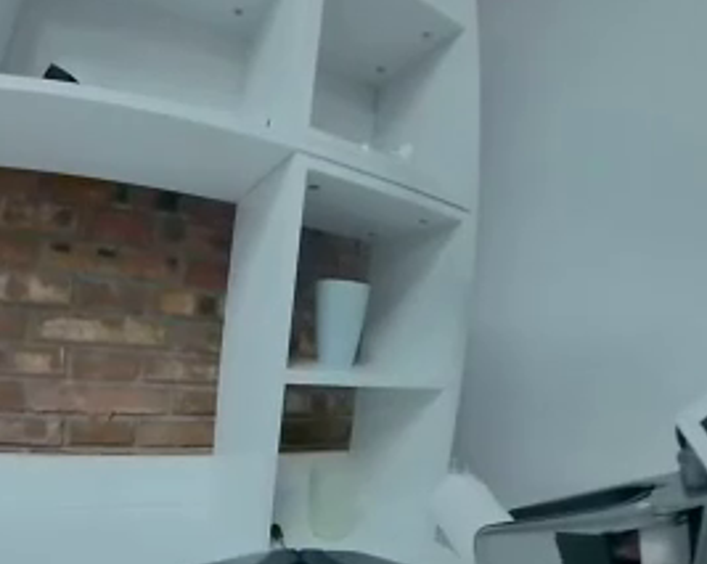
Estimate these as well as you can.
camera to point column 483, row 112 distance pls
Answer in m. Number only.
1.063
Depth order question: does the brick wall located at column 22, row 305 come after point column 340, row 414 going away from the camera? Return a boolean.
false
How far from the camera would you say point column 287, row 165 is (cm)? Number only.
46.8
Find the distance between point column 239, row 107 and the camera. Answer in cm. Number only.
65.2
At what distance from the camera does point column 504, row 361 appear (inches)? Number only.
35.6
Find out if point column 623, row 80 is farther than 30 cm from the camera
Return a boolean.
true
